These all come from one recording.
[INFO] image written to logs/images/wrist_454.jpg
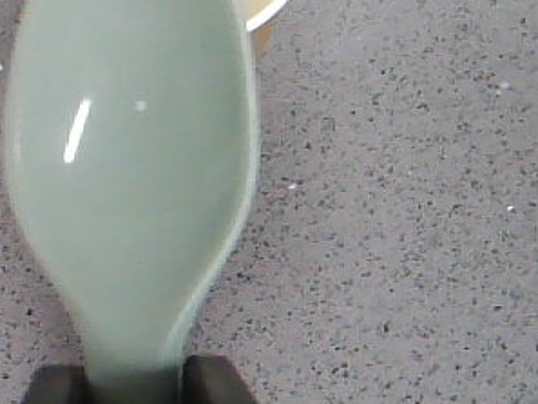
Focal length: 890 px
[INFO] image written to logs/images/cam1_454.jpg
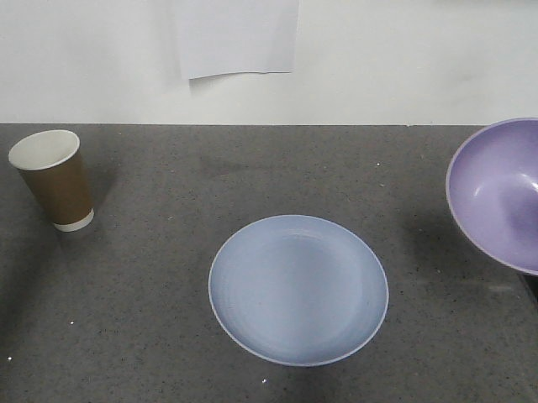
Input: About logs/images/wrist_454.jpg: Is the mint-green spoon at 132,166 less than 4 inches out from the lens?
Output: no
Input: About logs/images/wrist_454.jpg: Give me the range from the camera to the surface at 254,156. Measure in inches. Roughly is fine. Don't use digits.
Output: five inches
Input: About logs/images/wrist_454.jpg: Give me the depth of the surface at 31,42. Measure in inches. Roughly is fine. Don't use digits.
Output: six inches
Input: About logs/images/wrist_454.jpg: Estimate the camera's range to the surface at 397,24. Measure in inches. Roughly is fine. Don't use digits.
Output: sixteen inches
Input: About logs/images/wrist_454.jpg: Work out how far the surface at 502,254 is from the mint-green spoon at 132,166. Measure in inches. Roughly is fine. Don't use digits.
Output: eleven inches
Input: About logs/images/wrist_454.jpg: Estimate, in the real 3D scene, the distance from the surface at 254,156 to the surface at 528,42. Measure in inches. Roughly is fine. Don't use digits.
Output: twelve inches
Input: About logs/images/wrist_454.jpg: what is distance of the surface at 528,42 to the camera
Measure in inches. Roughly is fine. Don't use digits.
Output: seventeen inches
